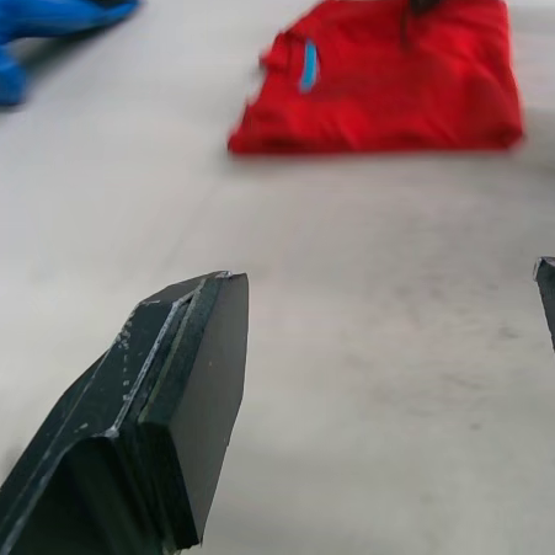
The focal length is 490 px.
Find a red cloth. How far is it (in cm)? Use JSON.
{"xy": [435, 90], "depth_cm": 37.1}
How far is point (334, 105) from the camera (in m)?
0.376
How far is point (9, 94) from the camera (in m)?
0.441
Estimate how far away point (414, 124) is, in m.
0.351
